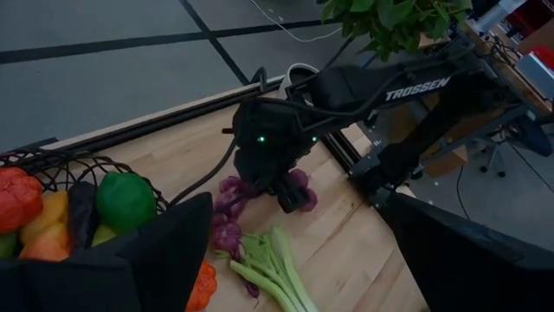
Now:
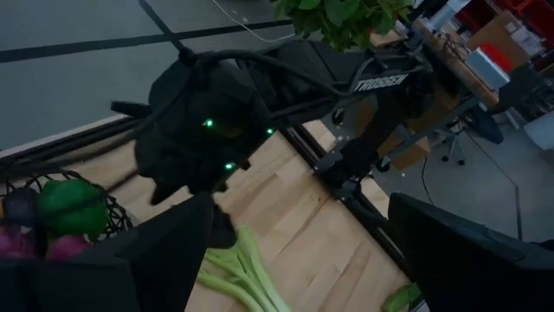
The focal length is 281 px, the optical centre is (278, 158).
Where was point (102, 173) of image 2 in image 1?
[148, 166]
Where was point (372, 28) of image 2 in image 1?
[425, 32]
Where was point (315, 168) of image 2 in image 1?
[350, 172]
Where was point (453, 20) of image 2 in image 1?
[502, 22]
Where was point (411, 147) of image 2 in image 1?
[447, 155]
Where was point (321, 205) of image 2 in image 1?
[354, 211]
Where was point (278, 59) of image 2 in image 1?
moved
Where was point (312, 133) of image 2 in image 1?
[348, 138]
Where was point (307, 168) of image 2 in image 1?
[342, 172]
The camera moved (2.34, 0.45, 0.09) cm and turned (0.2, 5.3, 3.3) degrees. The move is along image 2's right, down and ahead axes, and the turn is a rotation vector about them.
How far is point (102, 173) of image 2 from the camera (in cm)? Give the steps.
Same point in image 1: (148, 166)
Lens distortion: small
With the camera's turn undone = (148, 166) rotated by (-0.2, -5.3, -3.3) degrees = (116, 176)
Shift in x = 116 − 102 = 14 px
Pixels from centre = 116 − 278 = -162 px
Depth = (focal length × move right − pixels from centre × move ahead) ÷ shift = (281 × 2.34 − (-162) × 0.09) ÷ 14 = (657.54 − (-14.58)) ÷ 14 = 672.12 ÷ 14 = 48.0 cm
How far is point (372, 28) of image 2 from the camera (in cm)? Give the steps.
Same point in image 1: (425, 32)
Lens distortion: small
With the camera's turn undone = (425, 32) rotated by (-0.2, -5.3, -3.3) degrees = (386, 31)
Shift in x = 386 − 372 = 14 px
Pixels from centre = 386 − 278 = 108 px
Depth = (focal length × move right − pixels from centre × move ahead) ÷ shift = (281 × 2.34 − 108 × 0.09) ÷ 14 = (657.54 − 9.72) ÷ 14 = 647.82 ÷ 14 = 46.3 cm
